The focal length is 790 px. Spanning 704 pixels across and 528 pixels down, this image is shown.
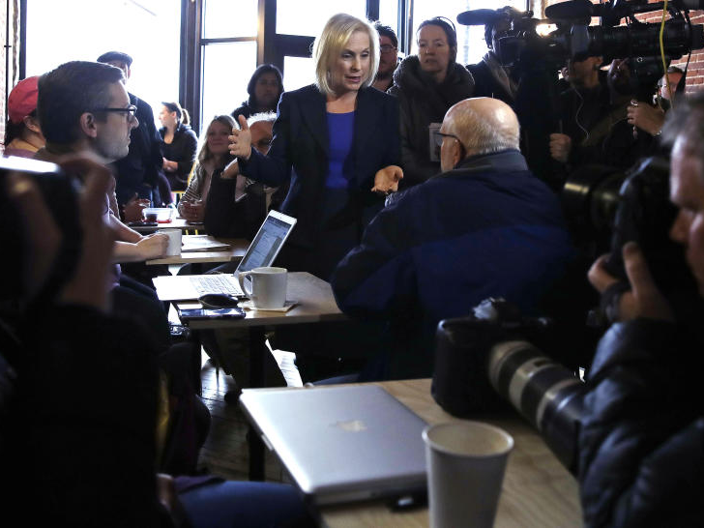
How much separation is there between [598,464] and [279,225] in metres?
1.90

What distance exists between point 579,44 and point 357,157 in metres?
0.82

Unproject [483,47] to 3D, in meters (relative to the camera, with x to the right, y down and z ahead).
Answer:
(1.30, -2.14, 7.80)

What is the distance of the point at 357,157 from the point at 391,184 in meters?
0.28

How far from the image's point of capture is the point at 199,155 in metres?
4.00

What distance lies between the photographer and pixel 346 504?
0.84 m

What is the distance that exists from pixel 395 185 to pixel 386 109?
0.43 metres

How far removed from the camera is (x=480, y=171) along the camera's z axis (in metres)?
1.71

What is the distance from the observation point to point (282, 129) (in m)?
2.84

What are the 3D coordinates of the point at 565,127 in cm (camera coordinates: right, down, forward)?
(80, -51, 296)

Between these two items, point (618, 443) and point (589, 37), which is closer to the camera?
point (618, 443)

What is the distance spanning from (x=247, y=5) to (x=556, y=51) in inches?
232

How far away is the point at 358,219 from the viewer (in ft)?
8.93

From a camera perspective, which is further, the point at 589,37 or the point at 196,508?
the point at 589,37

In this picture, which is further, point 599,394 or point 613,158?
point 613,158

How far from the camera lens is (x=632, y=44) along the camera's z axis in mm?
2442

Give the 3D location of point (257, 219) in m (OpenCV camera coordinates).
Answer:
(-0.42, -0.20, 3.47)

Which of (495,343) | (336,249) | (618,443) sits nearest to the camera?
(618,443)

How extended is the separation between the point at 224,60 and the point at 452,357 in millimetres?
7479

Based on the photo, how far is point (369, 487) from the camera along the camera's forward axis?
0.84 m

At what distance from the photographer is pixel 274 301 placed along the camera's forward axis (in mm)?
1968

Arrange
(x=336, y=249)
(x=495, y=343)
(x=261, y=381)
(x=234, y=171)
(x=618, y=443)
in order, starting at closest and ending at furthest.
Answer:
1. (x=618, y=443)
2. (x=495, y=343)
3. (x=261, y=381)
4. (x=336, y=249)
5. (x=234, y=171)

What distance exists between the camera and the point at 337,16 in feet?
9.14
